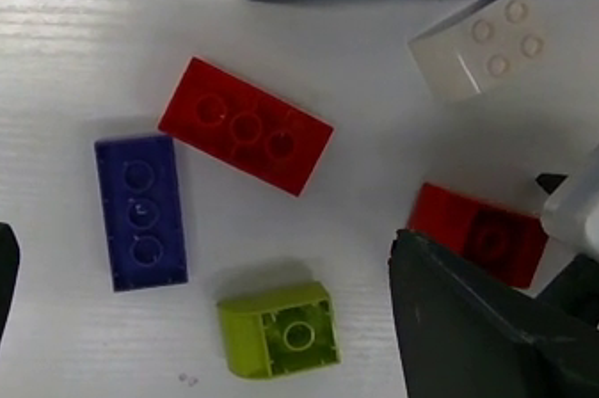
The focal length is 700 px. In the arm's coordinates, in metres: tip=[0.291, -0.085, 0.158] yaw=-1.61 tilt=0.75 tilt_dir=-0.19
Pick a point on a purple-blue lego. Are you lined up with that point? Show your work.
Purple-blue lego: pixel (137, 171)
Where the gripper would land if lowered straight down: (160, 157)
Offset right in the picture ≈ -0.009 m
Offset up in the picture ≈ -0.005 m
Picture right, in the arm's axes = (cos(yaw), sin(yaw)) = (cos(-1.61), sin(-1.61)) = (-0.039, -0.999)
Picture up, in the arm's axes = (-sin(yaw), cos(yaw)) = (0.999, -0.039)
Move = offset right · picture right + offset up · picture up = -0.009 · (-0.039, -0.999) + (-0.005) · (0.999, -0.039) = (-0.005, 0.009) m
Goal = tip + move = (0.291, -0.085) + (-0.005, 0.009) = (0.286, -0.076) m
Length of the move = √((-0.005)² + 0.009²) = 0.010 m
Lined up (within 0.02 m)? 0.010 < 0.02, so yes
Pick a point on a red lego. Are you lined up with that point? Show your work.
Red lego: pixel (219, 114)
Where the gripper would land if lowered straight down: (160, 157)
Offset right in the picture ≈ 0.022 m
Offset up in the picture ≈ 0.018 m
Picture right, in the arm's axes = (cos(yaw), sin(yaw)) = (cos(-1.61), sin(-1.61)) = (-0.039, -0.999)
Picture up, in the arm's axes = (-sin(yaw), cos(yaw)) = (0.999, -0.039)
Move = offset right · picture right + offset up · picture up = 0.022 · (-0.039, -0.999) + 0.018 · (0.999, -0.039) = (0.017, -0.023) m
Goal = tip + move = (0.291, -0.085) + (0.017, -0.023) = (0.308, -0.108) m
Length of the move = √(0.017² + (-0.023)²) = 0.029 m
Lined up (within 0.02 m)? 0.029 ≥ 0.02, so no
